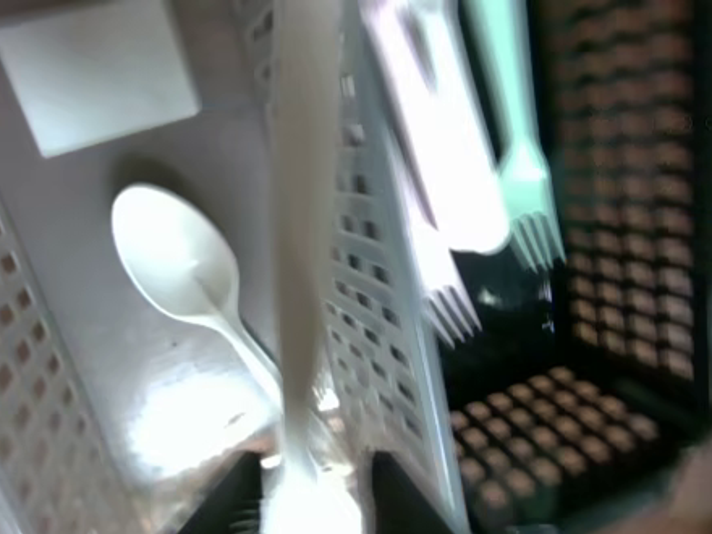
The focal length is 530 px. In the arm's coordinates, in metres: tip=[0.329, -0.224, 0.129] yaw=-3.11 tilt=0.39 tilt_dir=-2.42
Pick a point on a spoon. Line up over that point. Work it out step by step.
Spoon: pixel (170, 245)
Spot straight below the gripper: (207, 306)
Offset right in the picture ≈ -0.014 m
Offset up in the picture ≈ 0.026 m
Picture right, in the arm's axes = (cos(yaw), sin(yaw)) = (cos(-3.11), sin(-3.11)) = (-1.000, -0.032)
Picture up, in the arm's axes = (-sin(yaw), cos(yaw)) = (0.032, -1.000)
Move = offset right · picture right + offset up · picture up = -0.014 · (-1.000, -0.032) + 0.026 · (0.032, -1.000) = (0.015, -0.026) m
Goal = tip + move = (0.329, -0.224) + (0.015, -0.026) = (0.344, -0.250) m
Distance to move = √(0.015² + (-0.026)²) = 0.030 m
Lined up before moving (within 0.02 m)? 0.030 ≥ 0.02, so no
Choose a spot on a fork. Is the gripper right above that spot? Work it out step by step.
Fork: pixel (497, 26)
Spot straight below the gripper: (207, 306)
Offset right in the picture ≈ 0.120 m
Offset up in the picture ≈ 0.116 m
Picture right, in the arm's axes = (cos(yaw), sin(yaw)) = (cos(-3.11), sin(-3.11)) = (-1.000, -0.032)
Picture up, in the arm's axes = (-sin(yaw), cos(yaw)) = (0.032, -1.000)
Move = offset right · picture right + offset up · picture up = 0.120 · (-1.000, -0.032) + 0.116 · (0.032, -1.000) = (-0.116, -0.120) m
Goal = tip + move = (0.329, -0.224) + (-0.116, -0.120) = (0.213, -0.344) m
Distance to move = √((-0.116)² + (-0.120)²) = 0.167 m
Lined up (within 0.02 m)? 0.167 ≥ 0.02, so no
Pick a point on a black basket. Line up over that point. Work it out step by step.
Black basket: pixel (620, 322)
Spot straight below the gripper: (207, 306)
Offset right in the picture ≈ 0.177 m
Offset up in the picture ≈ -0.008 m
Picture right, in the arm's axes = (cos(yaw), sin(yaw)) = (cos(-3.11), sin(-3.11)) = (-1.000, -0.032)
Picture up, in the arm's axes = (-sin(yaw), cos(yaw)) = (0.032, -1.000)
Move = offset right · picture right + offset up · picture up = 0.177 · (-1.000, -0.032) + (-0.008) · (0.032, -1.000) = (-0.177, 0.002) m
Goal = tip + move = (0.329, -0.224) + (-0.177, 0.002) = (0.152, -0.222) m
Distance to move = √((-0.177)² + 0.002²) = 0.177 m
Lined up before moving (within 0.02 m)? 0.177 ≥ 0.02, so no
